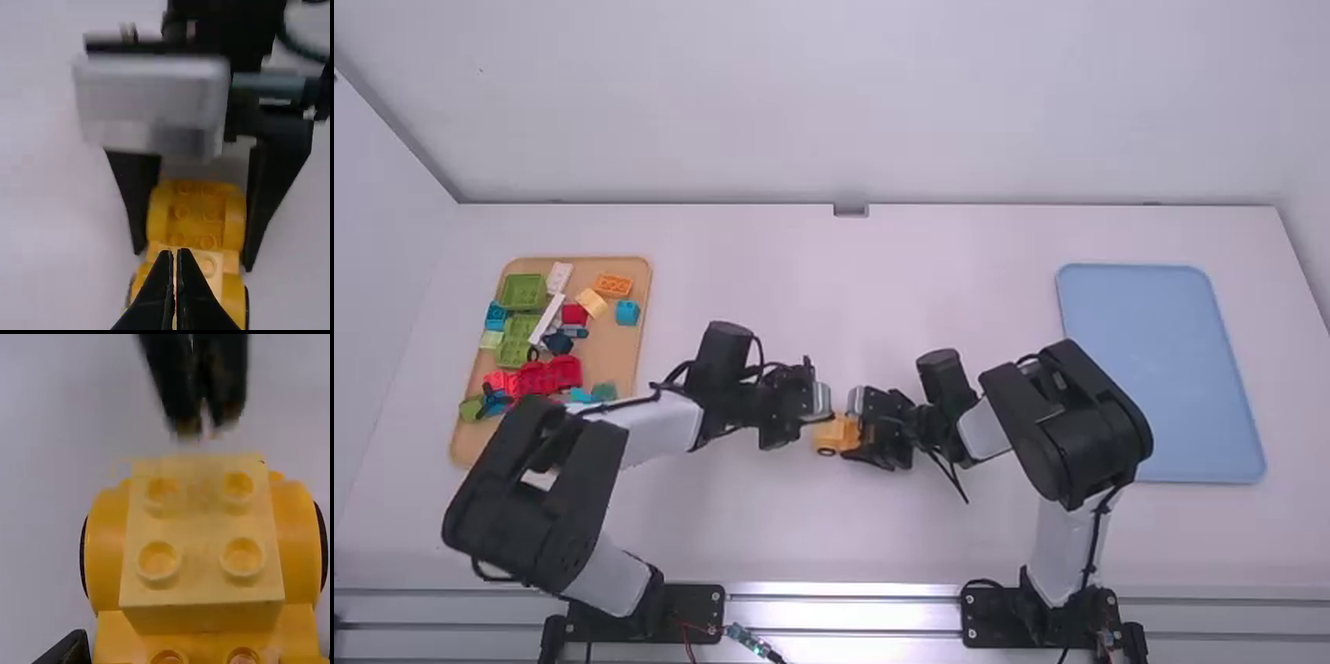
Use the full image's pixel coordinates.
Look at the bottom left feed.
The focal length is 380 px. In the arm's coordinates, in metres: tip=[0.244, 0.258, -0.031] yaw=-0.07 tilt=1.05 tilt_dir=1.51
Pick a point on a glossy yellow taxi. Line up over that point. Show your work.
Glossy yellow taxi: at (201, 663)
Where the gripper would land: (211, 650)
Error right in the image ≈ -0.002 m
Error up in the image ≈ -0.006 m
Image right, in the arm's axes = (cos(yaw), sin(yaw)) = (cos(-0.07), sin(-0.07)) = (0.998, -0.070)
Image up, in the arm's axes = (-sin(yaw), cos(yaw)) = (0.070, 0.998)
Move = error right × image right + error up × image up = -0.002 × (0.998, -0.070) + (-0.006) × (0.070, 0.998) = (-0.002, -0.006) m
Goal = tip + move = (0.244, 0.258) + (-0.002, -0.006) = (0.242, 0.252) m
Length of the move = √((-0.002)² + (-0.006)²) = 0.006 m
Already lined up (within 0.02 m)? 0.006 < 0.02, so yes
